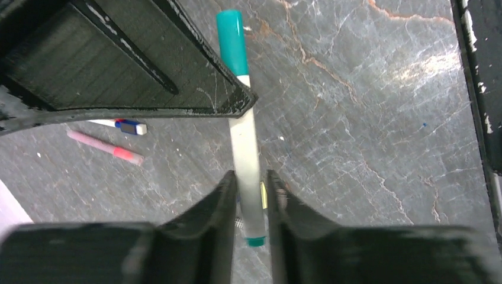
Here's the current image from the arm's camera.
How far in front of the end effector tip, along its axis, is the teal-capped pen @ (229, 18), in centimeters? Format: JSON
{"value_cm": 3.5}
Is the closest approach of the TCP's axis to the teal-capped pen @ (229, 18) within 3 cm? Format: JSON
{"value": false}
